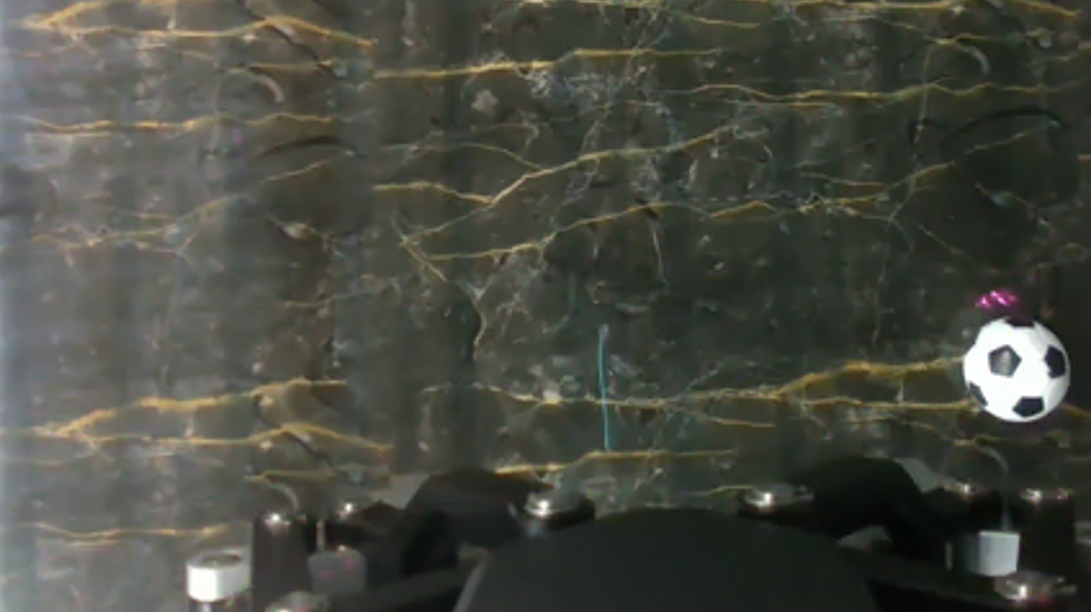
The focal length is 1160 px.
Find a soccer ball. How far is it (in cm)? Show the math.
Location: (1017, 366)
Endpoints: (995, 415), (1039, 325)
Size in pixels = √((1039 − 995)² + (415 − 325)²) = 100 px
Real size ≈ 3.5 cm
Distance from the camera = focal length × real size ÷ size in pixels = 1160 × 3.5 ÷ 100 = 40.6 cm
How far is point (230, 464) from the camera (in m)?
0.423
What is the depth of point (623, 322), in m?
0.426
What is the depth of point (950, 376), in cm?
42.8
